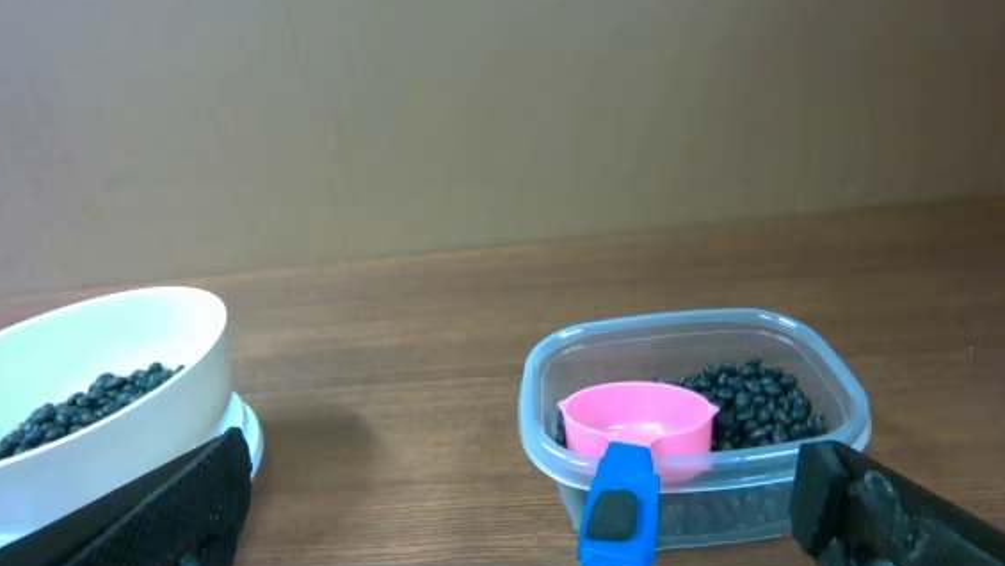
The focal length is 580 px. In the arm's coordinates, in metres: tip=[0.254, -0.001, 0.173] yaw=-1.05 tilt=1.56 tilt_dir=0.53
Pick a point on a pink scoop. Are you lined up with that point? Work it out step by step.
Pink scoop: at (653, 415)
Spot straight below the gripper: below the picture
Offset right in the picture ≈ 0.049 m
Offset up in the picture ≈ 0.176 m
Picture right, in the arm's axes = (cos(yaw), sin(yaw)) = (cos(-1.05), sin(-1.05)) = (0.498, -0.867)
Picture up, in the arm's axes = (-sin(yaw), cos(yaw)) = (0.867, 0.498)
Move = offset right × picture right + offset up × picture up = 0.049 × (0.498, -0.867) + 0.176 × (0.867, 0.498) = (0.177, 0.045) m
Goal = tip + move = (0.254, -0.001) + (0.177, 0.045) = (0.431, 0.044) m
Length of the move = √(0.177² + 0.045²) = 0.183 m
Lined up (within 0.02 m)? 0.183 ≥ 0.02, so no
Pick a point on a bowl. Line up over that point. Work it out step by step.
Bowl: at (123, 330)
Spot straight below the gripper: below the picture
Offset right in the picture ≈ -0.290 m
Offset up in the picture ≈ 0.252 m
Picture right, in the arm's axes = (cos(yaw), sin(yaw)) = (cos(-1.05), sin(-1.05)) = (0.498, -0.867)
Picture up, in the arm's axes = (-sin(yaw), cos(yaw)) = (0.867, 0.498)
Move = offset right × picture right + offset up × picture up = -0.290 × (0.498, -0.867) + 0.252 × (0.867, 0.498) = (0.074, 0.377) m
Goal = tip + move = (0.254, -0.001) + (0.074, 0.377) = (0.328, 0.376) m
Length of the move = √(0.074² + 0.377²) = 0.384 m
Lined up already (within 0.02 m)? 0.384 ≥ 0.02, so no
